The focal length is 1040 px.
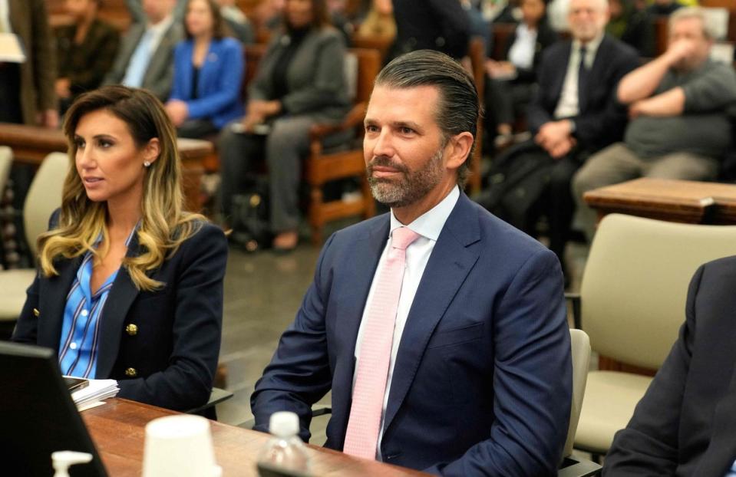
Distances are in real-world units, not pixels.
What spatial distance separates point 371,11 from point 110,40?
2994 millimetres

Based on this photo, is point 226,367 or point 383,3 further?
point 383,3

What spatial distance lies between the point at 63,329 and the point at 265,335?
2.10m

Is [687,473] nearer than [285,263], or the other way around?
[687,473]

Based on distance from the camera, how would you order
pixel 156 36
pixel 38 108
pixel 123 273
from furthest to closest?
1. pixel 156 36
2. pixel 38 108
3. pixel 123 273

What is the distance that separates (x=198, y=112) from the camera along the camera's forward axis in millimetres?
6773

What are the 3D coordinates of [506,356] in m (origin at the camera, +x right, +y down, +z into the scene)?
(0.26, 0.22, 1.97)

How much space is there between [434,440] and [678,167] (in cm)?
332

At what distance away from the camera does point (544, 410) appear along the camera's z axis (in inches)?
76.4

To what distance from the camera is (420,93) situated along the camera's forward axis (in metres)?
2.10

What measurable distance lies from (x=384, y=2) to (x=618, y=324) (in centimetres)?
673

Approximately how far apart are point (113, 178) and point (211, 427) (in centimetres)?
99

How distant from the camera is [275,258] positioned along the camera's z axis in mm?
6191

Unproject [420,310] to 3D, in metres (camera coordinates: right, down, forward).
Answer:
(0.10, 0.14, 2.05)

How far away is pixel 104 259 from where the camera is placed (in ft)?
8.84

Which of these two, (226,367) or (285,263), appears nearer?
(226,367)

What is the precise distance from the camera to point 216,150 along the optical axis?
22.9 ft

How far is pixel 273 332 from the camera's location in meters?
4.75

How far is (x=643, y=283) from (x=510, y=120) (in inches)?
193

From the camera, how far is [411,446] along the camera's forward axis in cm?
204

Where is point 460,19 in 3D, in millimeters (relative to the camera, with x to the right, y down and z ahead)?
(502, -1184, 5648)

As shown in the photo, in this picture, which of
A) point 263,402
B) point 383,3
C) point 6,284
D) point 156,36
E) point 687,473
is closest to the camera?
point 687,473

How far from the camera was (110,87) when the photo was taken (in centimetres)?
272
